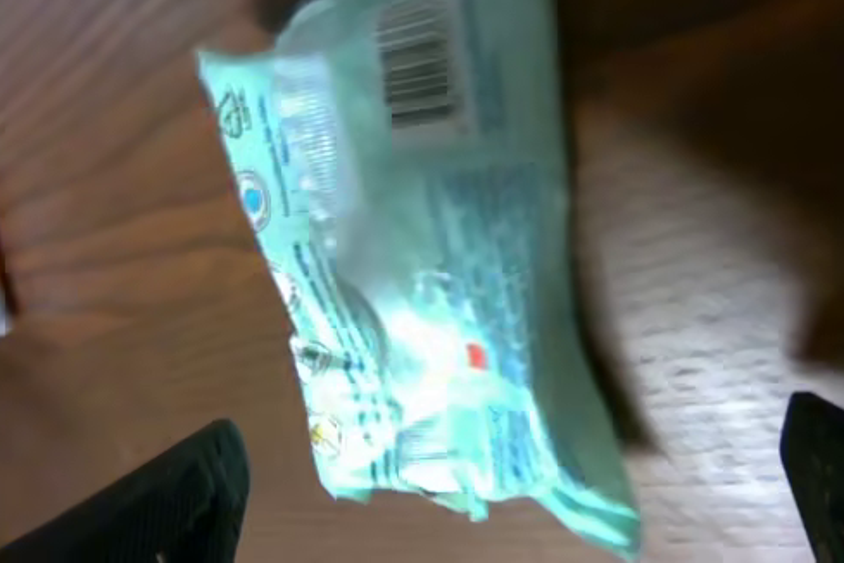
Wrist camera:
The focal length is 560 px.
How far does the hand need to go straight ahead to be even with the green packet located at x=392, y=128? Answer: ~2.7 cm
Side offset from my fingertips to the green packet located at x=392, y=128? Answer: left by 1.9 cm
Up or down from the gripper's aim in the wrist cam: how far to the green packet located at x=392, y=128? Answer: up by 4.9 cm
